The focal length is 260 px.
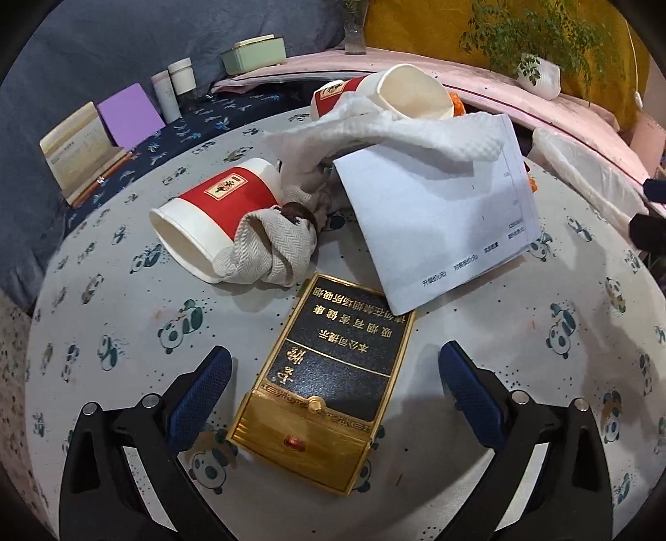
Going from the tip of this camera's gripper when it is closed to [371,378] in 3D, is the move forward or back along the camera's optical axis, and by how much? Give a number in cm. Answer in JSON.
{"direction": "back", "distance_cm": 3.1}

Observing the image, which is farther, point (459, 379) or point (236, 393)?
point (236, 393)

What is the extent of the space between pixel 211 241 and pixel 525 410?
6.24 inches

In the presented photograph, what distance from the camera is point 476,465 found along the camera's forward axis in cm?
7.5

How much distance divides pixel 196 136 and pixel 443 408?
598mm

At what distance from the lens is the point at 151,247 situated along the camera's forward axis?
0.591 feet

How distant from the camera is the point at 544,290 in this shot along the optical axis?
0.12 metres

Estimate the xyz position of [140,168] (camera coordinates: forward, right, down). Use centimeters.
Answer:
(39.0, -40.5, -21.3)

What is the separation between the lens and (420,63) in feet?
1.85

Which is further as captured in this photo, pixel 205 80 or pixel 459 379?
pixel 205 80

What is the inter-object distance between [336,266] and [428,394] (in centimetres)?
8.6

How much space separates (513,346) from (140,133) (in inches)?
35.48

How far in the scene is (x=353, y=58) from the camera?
0.64 m

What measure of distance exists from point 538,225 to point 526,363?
81 mm

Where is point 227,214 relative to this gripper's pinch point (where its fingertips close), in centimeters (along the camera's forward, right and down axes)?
(0.8, -6.2, -6.7)

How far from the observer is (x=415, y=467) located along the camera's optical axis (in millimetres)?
80

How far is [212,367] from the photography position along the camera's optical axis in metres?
0.09

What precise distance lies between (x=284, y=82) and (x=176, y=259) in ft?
2.06

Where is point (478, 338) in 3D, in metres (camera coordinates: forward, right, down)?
(0.113, 0.074, 0.035)

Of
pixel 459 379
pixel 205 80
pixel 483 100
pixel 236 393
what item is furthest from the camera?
pixel 205 80

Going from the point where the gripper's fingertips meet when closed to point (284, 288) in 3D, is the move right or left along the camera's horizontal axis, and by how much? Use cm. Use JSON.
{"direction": "left", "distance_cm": 2.7}

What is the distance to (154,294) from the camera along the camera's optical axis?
0.15m

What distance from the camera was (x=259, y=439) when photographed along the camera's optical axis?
0.08 m

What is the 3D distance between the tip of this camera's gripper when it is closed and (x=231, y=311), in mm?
59

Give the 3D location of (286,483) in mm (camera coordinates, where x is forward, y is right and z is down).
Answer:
(80, -20, 91)

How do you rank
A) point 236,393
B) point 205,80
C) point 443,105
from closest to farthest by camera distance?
point 236,393
point 443,105
point 205,80

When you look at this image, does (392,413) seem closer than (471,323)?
Yes
